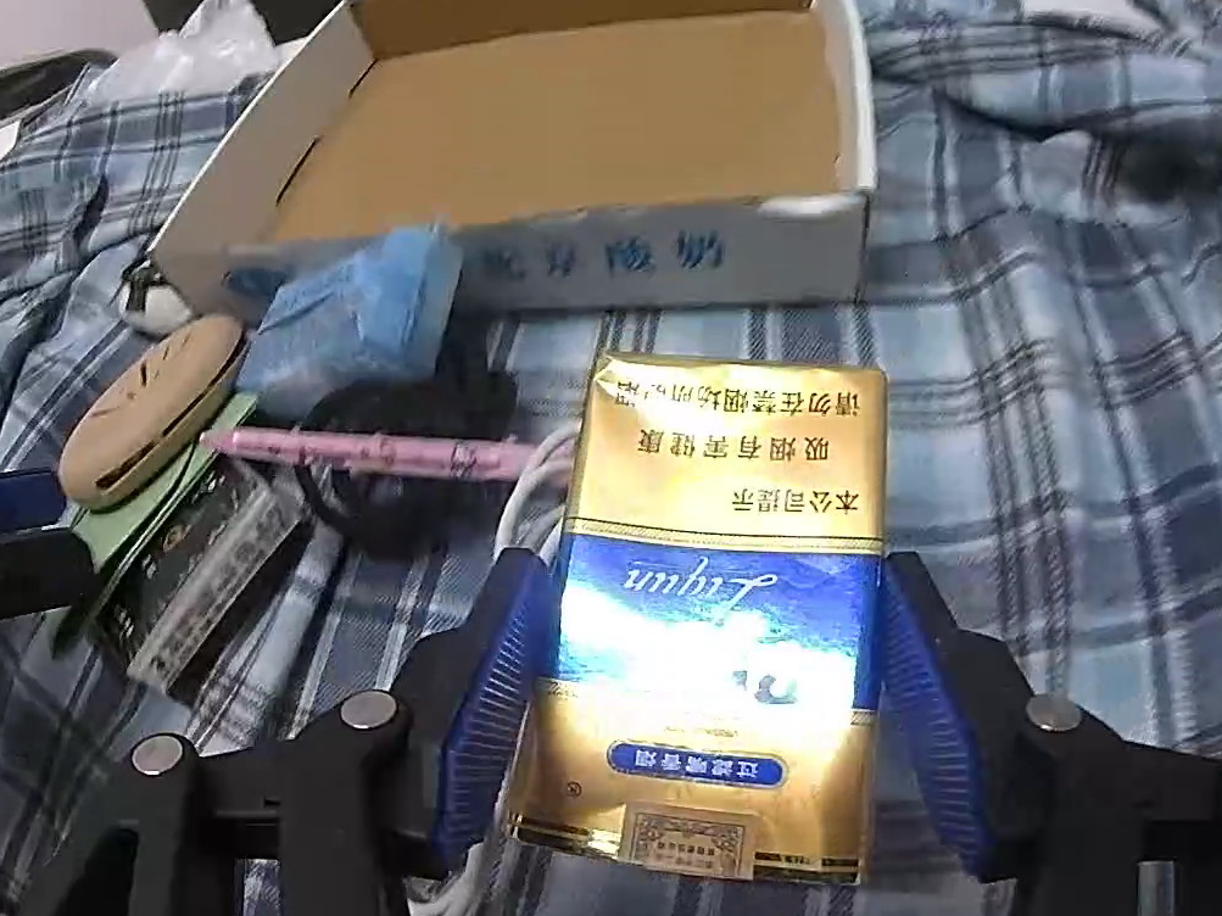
> The pink pen at (362, 453) or the gold-and-blue carton, farther from camera?
The pink pen
> Width of the gold-and-blue carton please.
About 1.9 in
> Find the distance between the blue plaid cloth at (1215, 453) and the pink pen at (362, 453).
About 7.9 in
